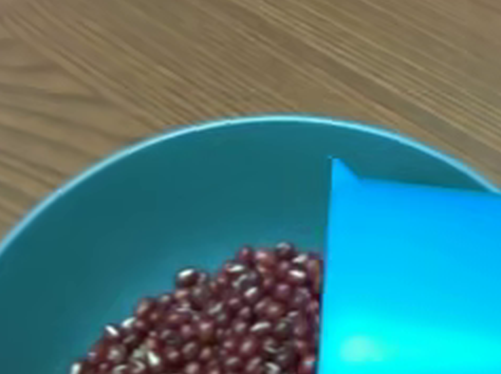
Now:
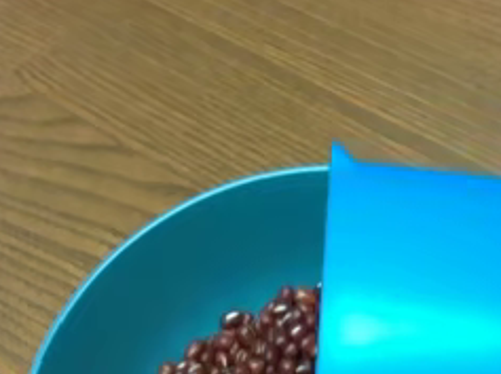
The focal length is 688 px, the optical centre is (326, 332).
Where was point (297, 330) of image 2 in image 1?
[251, 292]
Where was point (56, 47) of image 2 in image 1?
out of view
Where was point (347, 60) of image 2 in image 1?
[342, 20]
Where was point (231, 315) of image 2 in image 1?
[185, 273]
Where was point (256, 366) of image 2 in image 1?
[207, 327]
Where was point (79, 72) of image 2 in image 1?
[62, 19]
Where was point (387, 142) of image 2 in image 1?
[376, 108]
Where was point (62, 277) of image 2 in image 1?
hidden
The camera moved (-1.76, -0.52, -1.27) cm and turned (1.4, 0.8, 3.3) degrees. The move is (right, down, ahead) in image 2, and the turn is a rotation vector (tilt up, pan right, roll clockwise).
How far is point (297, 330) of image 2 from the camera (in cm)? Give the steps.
Same point in image 1: (251, 292)
Lens distortion: small
Corrected for the turn = (251, 292) rotated by (-1.4, -0.8, -3.3) degrees = (240, 313)
Parallax in x = 240 − 297 = -57 px
Pixels from centre = 240 − 326 = -86 px
Depth = (focal length × move right − pixels from centre × move ahead) ÷ parallax = (688 × (-1.76) − (-86) × (-1.27)) ÷ (-57) = (-1210.88 − 109.22) ÷ (-57) = -1320.1 ÷ (-57) = 23.2 cm
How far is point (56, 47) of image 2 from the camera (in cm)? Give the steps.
Same point in image 1: out of view, so can't triangulate
Depth by eye ≈ 38.4 cm
